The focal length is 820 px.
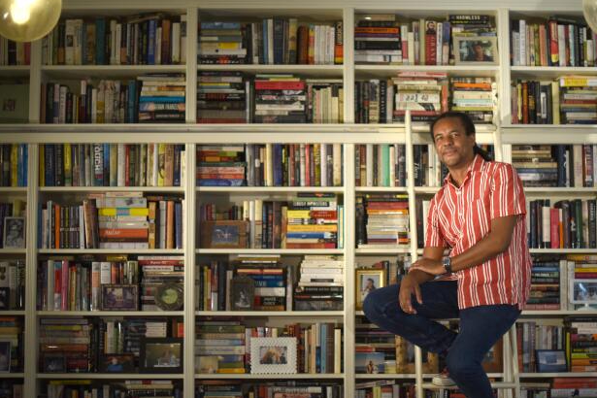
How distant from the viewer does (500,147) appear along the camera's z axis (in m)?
4.15

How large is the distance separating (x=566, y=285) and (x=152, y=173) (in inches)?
89.4

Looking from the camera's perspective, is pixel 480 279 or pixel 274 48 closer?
pixel 480 279

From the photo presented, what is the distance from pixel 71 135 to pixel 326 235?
1446 mm

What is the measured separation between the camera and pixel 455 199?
12.3 ft

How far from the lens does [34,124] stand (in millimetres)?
4396

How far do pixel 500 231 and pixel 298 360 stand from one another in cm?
139

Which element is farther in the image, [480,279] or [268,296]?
[268,296]

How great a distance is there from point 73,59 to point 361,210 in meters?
1.77

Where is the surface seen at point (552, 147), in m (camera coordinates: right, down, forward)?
(1.37, -0.28, 4.42)

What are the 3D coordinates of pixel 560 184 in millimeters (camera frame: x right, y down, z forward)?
(1404, -75, 4396)

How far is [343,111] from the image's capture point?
176 inches

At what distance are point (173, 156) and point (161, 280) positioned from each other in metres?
0.65

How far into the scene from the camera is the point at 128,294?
4323mm

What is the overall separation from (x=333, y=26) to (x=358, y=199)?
96 centimetres

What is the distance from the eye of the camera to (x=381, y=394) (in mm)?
4256

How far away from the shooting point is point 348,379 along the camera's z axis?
4.22 meters

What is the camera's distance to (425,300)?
365 cm

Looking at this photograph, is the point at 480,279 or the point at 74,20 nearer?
the point at 480,279

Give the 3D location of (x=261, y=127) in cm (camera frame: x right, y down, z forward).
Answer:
(-19, -38, 437)

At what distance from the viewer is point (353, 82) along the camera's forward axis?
175 inches
